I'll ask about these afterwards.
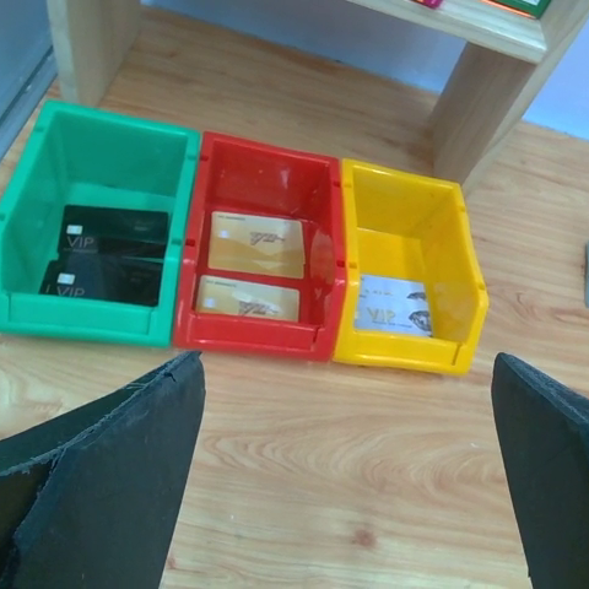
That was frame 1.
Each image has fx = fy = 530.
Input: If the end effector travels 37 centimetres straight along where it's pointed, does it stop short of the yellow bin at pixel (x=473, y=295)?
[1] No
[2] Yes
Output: [1]
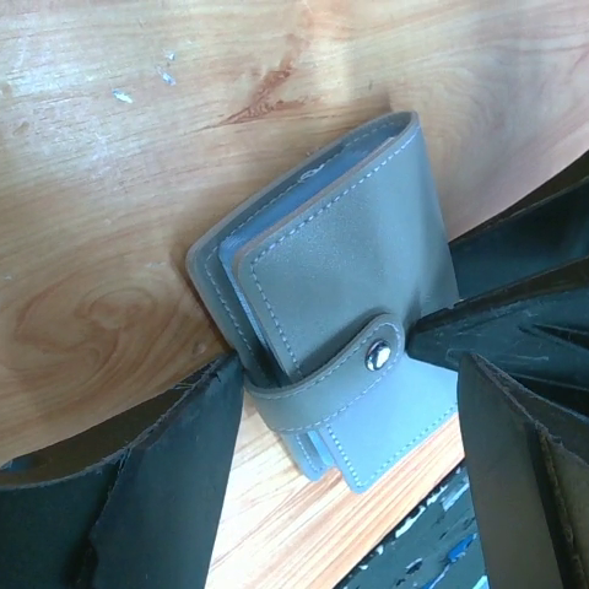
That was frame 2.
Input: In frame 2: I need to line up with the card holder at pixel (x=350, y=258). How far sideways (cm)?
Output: 0.1 centimetres to the right
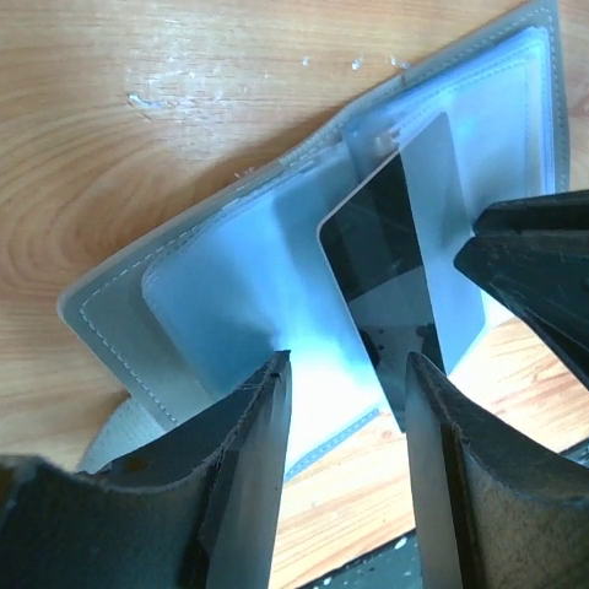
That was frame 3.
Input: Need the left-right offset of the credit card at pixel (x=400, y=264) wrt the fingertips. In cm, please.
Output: 1.5 centimetres to the right
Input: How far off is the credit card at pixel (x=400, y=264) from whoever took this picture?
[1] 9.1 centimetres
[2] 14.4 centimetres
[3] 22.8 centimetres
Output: [2]
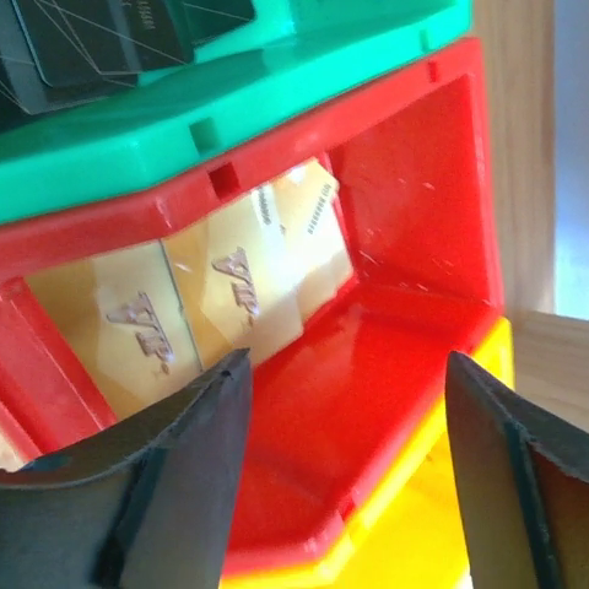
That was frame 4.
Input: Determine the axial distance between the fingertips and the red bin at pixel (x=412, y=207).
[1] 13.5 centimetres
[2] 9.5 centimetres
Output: [2]
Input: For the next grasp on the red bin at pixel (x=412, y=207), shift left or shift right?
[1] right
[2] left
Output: [1]
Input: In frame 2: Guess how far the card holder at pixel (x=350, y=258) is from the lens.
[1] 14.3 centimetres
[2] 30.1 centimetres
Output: [1]
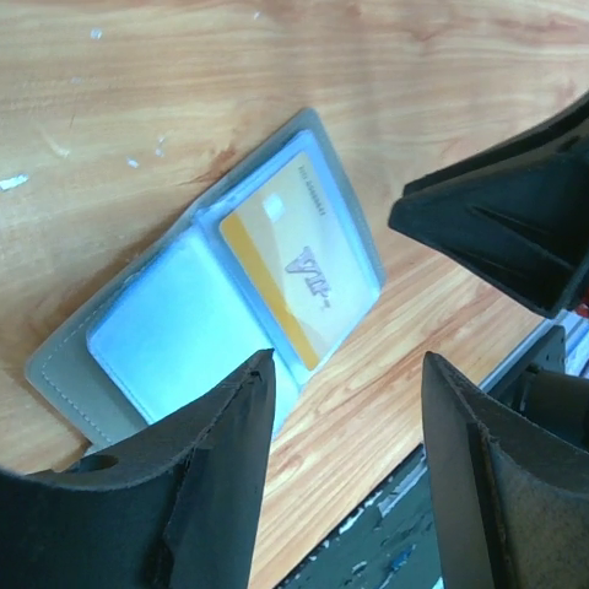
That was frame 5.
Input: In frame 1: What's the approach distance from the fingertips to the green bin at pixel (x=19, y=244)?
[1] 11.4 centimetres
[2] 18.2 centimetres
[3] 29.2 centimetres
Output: [2]
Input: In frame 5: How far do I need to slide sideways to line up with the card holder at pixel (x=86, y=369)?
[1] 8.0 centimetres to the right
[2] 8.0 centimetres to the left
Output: [2]
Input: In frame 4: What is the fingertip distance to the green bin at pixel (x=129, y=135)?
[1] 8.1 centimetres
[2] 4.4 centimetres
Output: [1]
